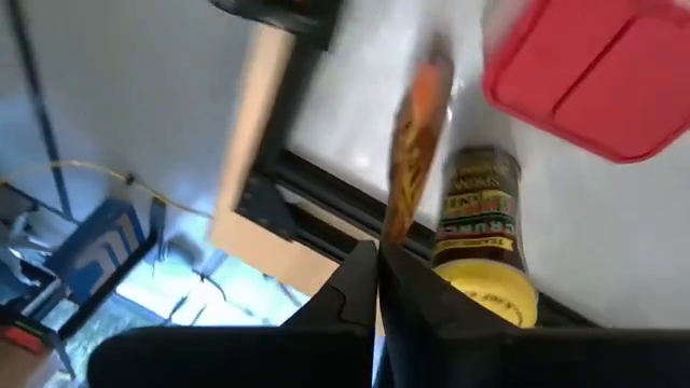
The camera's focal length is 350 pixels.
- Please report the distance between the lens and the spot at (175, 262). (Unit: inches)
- The depth is 88.3 inches.
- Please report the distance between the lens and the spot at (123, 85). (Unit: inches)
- The depth is 55.3 inches.
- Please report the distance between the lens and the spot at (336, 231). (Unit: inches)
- The depth is 12.1 inches.
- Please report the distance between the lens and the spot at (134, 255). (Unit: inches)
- The depth is 80.0 inches.
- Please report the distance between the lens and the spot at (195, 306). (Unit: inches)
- The depth is 102.4 inches.
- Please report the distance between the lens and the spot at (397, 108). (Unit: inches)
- The depth is 8.8 inches.
